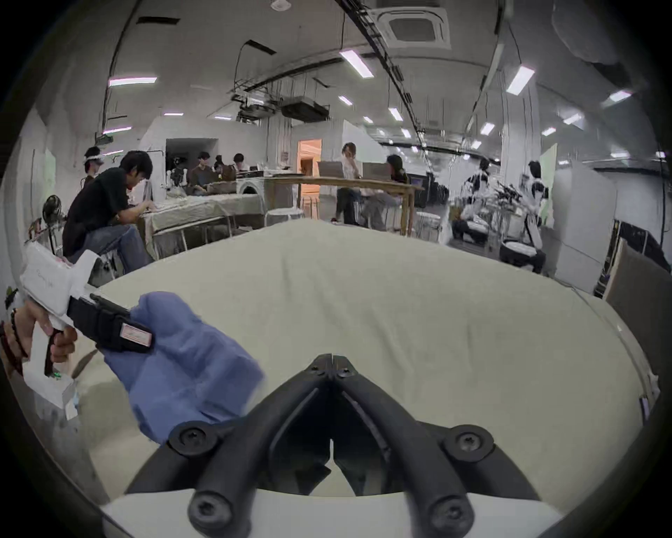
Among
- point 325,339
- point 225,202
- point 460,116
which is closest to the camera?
point 325,339

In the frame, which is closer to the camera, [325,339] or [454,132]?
[325,339]

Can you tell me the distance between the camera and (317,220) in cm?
111.8

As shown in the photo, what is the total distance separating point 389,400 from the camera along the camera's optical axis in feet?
0.22

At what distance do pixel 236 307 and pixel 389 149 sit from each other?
28.553 ft

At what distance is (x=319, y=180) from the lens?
5.889ft

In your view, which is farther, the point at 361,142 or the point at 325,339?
the point at 361,142

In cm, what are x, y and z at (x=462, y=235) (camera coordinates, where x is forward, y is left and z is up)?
(295.2, -216.0, 57.9)

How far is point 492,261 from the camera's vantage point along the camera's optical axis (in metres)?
0.72

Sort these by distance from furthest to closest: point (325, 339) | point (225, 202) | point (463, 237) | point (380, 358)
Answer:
point (463, 237)
point (225, 202)
point (325, 339)
point (380, 358)

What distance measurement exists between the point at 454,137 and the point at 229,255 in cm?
884.9

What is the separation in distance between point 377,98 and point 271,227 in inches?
285.62

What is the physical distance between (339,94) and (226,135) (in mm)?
4140

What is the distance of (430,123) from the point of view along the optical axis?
19.538ft

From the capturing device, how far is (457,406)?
182 millimetres

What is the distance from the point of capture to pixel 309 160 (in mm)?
6798

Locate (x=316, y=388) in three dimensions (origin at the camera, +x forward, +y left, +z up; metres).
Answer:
(0.078, 0.009, -0.052)

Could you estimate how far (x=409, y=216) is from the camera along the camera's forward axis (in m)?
2.10

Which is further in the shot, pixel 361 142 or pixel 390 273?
pixel 361 142

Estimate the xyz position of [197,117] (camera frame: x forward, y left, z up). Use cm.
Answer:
(396.2, 431.9, 470.1)

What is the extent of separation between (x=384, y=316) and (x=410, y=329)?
0.06 m

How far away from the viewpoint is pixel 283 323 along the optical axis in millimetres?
323

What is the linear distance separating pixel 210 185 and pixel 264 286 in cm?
325.8
